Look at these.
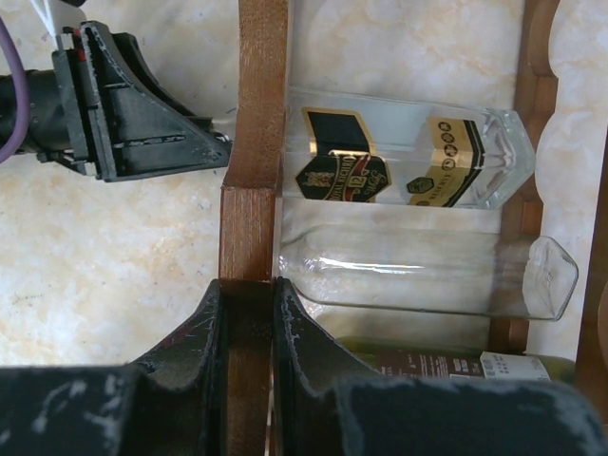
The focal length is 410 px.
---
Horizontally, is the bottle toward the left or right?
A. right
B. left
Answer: A
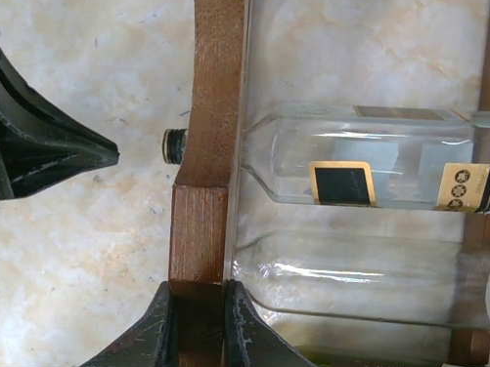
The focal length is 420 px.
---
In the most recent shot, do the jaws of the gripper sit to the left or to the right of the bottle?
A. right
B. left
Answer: B
